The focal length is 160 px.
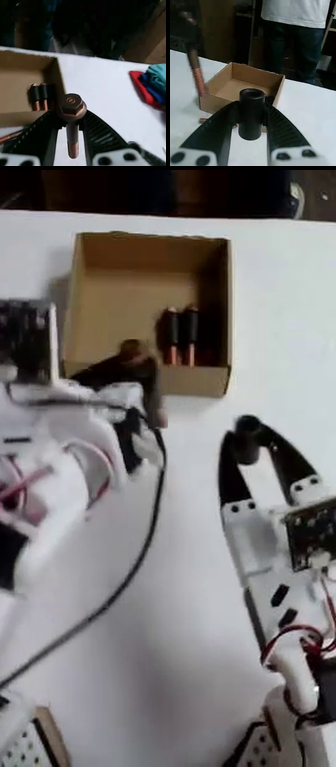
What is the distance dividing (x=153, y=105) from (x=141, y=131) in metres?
0.128

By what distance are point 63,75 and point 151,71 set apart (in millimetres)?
308

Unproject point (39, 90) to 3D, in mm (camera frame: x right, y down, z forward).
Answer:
(-106, 18, 375)

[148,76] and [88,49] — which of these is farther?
[88,49]

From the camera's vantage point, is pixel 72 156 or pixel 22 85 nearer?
pixel 72 156

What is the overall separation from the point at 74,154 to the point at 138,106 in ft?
1.239

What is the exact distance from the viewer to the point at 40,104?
0.360m

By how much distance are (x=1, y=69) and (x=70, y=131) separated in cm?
33.9

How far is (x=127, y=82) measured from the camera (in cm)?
55.4

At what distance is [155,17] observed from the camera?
175.5 centimetres

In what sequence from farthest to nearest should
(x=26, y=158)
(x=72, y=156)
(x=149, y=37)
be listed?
(x=149, y=37) > (x=72, y=156) > (x=26, y=158)

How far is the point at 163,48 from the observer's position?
1832 mm

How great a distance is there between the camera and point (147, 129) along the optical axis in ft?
1.429

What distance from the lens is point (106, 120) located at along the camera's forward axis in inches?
15.70

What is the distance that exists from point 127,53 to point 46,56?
6.299ft

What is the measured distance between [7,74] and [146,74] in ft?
1.465

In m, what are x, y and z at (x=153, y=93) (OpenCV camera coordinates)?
(0.218, 0.033, 0.492)

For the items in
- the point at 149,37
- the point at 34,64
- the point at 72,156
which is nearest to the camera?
the point at 72,156

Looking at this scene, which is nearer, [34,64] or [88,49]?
[34,64]

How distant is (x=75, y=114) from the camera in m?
0.113

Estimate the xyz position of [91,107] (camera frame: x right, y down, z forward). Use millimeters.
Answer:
(22, 64, 413)

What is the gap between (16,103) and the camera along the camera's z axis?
34.3cm

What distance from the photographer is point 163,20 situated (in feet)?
5.445
